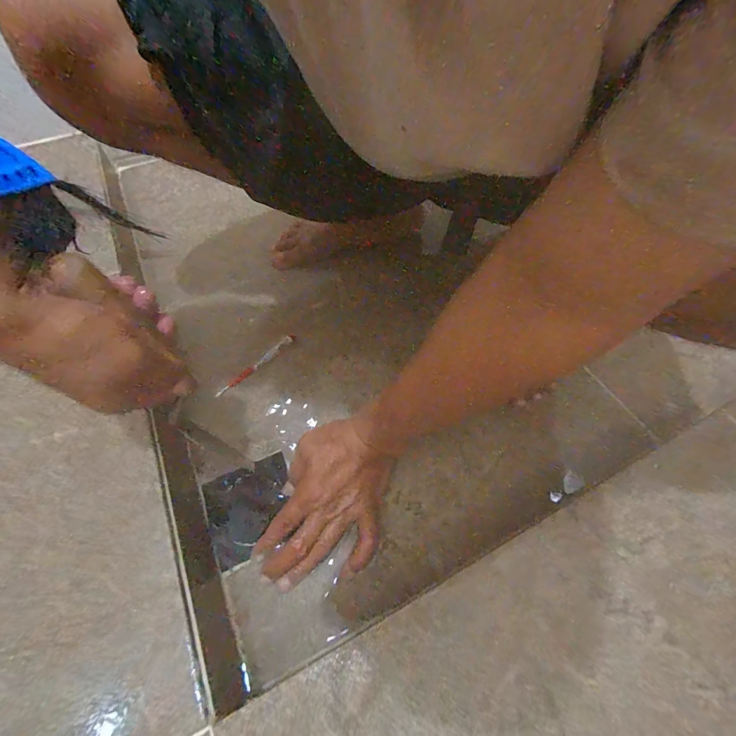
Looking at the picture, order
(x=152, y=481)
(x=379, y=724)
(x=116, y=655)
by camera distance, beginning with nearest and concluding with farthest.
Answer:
(x=379, y=724) < (x=116, y=655) < (x=152, y=481)

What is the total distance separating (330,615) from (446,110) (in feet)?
1.54

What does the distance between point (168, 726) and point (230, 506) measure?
0.19 metres

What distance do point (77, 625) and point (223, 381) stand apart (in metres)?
0.28

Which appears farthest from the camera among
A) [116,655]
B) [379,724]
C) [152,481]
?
[152,481]

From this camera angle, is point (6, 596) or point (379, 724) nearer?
point (379, 724)

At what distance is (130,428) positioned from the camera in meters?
0.37

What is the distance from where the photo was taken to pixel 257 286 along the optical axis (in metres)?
0.59

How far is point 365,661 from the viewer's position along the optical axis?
26.7 cm

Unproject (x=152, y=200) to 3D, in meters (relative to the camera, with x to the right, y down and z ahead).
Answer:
(-0.440, -0.341, 0.745)

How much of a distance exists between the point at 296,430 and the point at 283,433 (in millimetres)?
17

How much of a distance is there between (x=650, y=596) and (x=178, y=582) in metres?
0.37

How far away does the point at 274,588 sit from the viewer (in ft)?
1.22

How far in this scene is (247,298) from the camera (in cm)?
57.4

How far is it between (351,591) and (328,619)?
3.3cm

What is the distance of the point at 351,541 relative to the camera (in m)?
0.38

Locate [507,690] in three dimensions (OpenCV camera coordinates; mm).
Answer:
(98, 226, 256)

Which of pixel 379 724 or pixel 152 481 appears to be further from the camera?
pixel 152 481

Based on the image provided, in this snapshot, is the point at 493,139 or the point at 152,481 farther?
the point at 152,481

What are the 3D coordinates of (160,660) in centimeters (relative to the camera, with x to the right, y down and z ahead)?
(-15.4, 21.7, 27.1)

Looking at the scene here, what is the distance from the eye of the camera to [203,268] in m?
0.62

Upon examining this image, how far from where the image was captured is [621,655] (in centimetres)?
26.5

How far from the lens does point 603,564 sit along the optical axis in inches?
11.76
